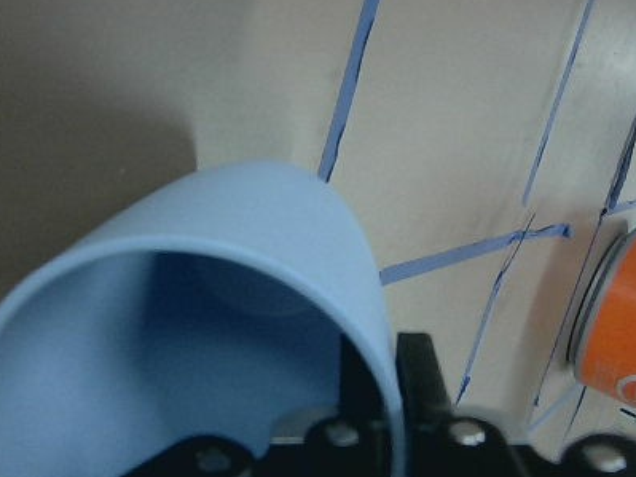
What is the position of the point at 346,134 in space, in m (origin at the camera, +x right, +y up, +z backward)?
(0.011, 0.040, -0.282)

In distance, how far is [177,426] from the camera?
0.18 metres

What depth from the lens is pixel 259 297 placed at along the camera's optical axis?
0.770 ft

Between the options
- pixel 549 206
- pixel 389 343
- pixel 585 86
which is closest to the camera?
pixel 389 343

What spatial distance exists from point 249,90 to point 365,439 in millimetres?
141

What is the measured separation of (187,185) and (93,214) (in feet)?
0.14

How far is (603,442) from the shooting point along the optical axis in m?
0.11

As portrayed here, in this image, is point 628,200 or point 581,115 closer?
point 581,115

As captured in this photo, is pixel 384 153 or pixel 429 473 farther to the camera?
pixel 384 153

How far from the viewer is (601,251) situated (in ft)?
2.40

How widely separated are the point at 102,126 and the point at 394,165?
15.8 cm

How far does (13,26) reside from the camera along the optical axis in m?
0.16

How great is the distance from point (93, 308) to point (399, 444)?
0.272 feet

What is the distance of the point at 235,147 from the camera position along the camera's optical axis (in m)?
0.23

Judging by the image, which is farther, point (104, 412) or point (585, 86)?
point (585, 86)

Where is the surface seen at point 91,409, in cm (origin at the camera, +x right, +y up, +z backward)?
(-5.0, -3.8, -16.8)

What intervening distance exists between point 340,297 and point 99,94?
0.293 ft

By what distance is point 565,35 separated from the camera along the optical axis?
42.8 cm

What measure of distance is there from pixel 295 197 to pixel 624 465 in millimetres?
96

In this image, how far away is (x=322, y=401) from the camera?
181mm

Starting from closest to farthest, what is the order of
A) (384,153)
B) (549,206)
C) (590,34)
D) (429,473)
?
(429,473) → (384,153) → (590,34) → (549,206)

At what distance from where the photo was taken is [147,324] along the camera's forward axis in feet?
0.65

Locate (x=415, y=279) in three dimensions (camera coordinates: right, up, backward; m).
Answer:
(0.050, -0.021, -0.387)
